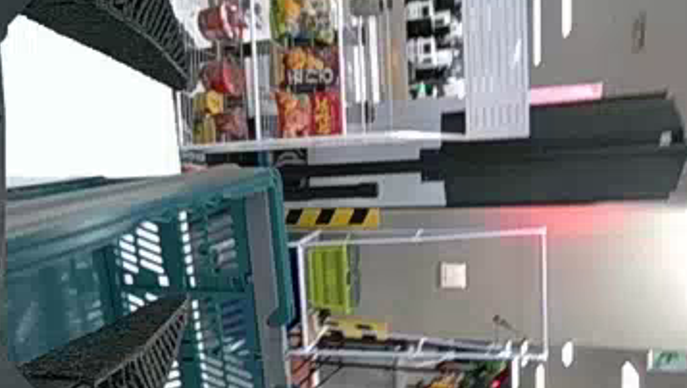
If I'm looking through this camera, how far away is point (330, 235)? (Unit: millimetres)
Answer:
2248 mm
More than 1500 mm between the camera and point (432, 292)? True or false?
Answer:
true
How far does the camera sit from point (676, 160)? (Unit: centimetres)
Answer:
116.5 cm
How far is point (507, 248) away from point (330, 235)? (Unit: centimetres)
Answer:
91.0 cm
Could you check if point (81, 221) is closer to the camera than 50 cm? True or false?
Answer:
true
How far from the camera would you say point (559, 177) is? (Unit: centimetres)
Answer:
131.5 cm
